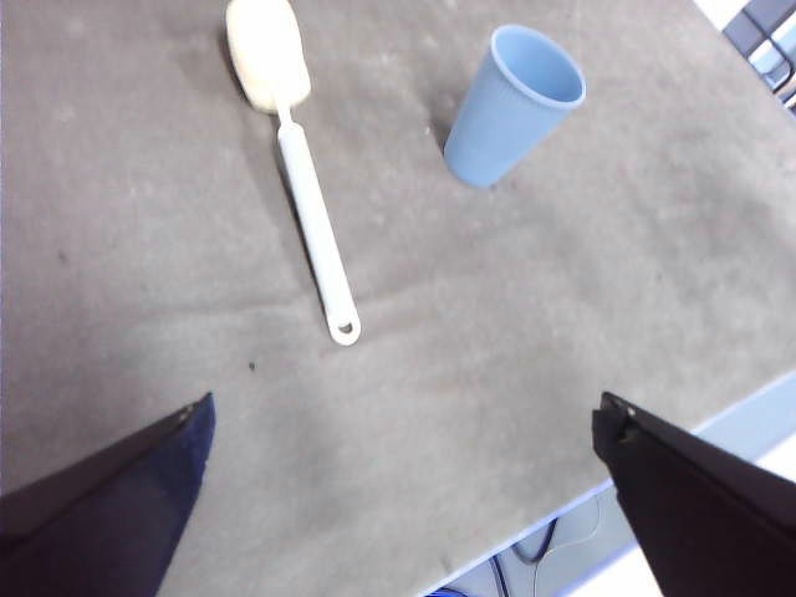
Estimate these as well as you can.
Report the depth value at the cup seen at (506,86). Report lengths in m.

The cup seen at (506,86) sits about 0.397m away.

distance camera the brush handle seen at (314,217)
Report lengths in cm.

Around 38.1cm.

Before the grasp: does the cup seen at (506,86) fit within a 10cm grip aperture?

Yep

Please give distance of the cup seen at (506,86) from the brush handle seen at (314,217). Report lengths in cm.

16.3cm

